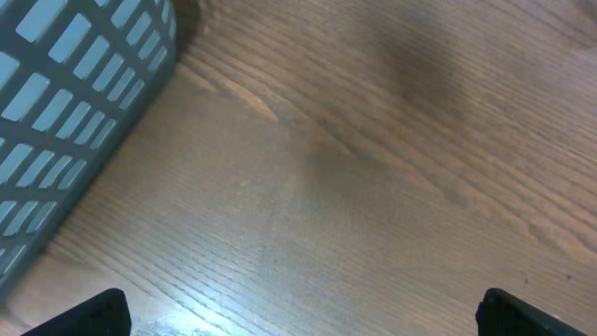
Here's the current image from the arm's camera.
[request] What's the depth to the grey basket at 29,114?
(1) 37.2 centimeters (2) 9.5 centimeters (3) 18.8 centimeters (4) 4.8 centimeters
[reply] (3)
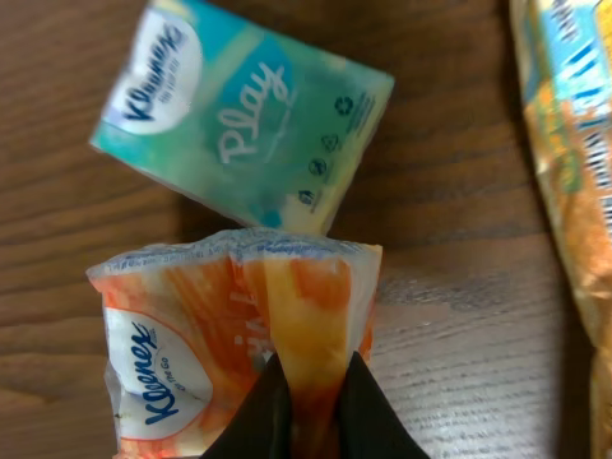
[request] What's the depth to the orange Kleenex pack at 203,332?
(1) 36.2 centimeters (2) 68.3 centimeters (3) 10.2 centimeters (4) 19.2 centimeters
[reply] (3)
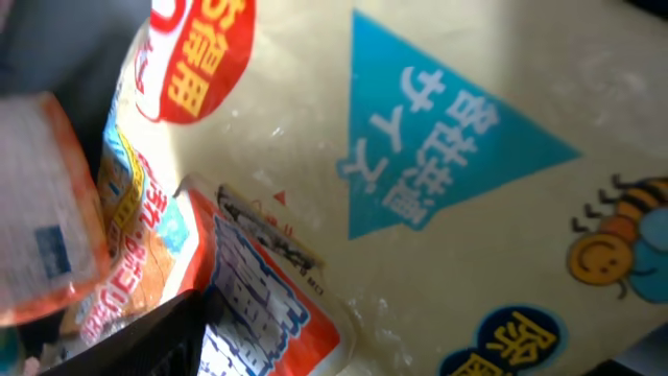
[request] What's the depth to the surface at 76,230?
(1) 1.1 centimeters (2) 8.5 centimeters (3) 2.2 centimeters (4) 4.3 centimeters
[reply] (2)
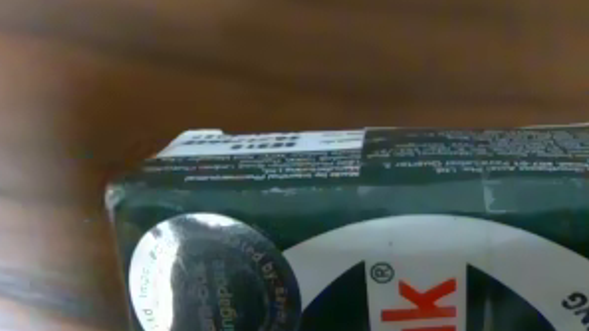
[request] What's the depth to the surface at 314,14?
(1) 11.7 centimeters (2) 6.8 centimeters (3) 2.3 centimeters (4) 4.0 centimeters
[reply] (1)
